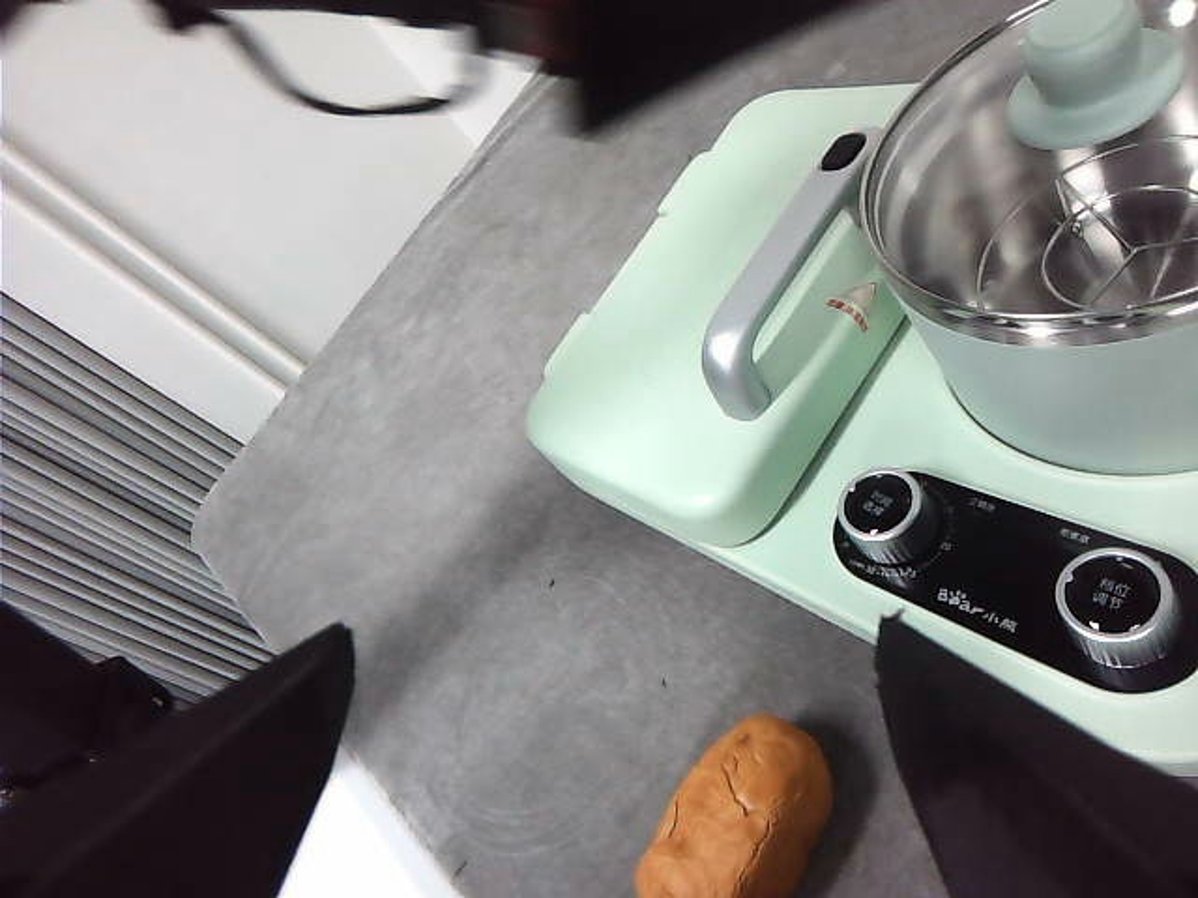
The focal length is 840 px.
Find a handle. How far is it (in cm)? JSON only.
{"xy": [730, 369], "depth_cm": 35.0}
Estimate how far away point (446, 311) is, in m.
0.766
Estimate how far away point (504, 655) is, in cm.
50.0
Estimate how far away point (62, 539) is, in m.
1.435
